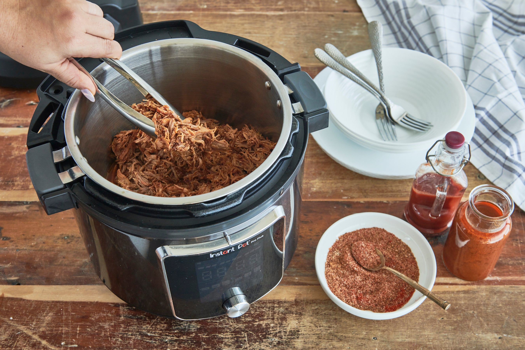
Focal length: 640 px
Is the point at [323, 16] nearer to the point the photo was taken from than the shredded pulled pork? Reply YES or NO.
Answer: NO
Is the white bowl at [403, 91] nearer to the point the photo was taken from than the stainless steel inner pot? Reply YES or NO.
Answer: NO
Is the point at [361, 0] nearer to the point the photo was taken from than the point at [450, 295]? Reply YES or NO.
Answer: NO
